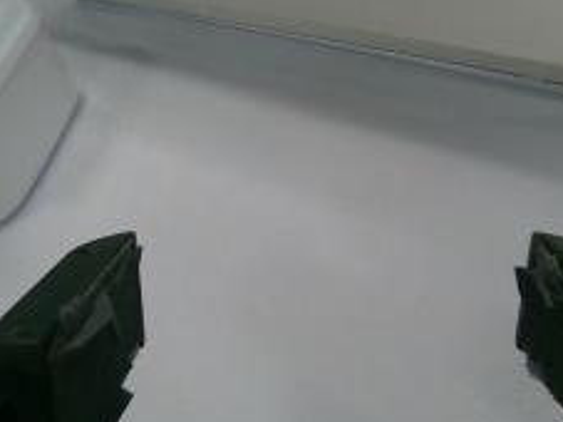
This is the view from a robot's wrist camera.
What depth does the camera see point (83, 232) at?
About 26.8 cm from the camera.

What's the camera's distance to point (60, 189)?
It's 29.1 cm away.

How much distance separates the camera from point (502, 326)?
18.5 cm or so.

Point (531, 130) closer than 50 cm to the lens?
yep

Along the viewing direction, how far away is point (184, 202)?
26.1 cm.

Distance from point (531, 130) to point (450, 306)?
Somewhere around 8.9 cm.

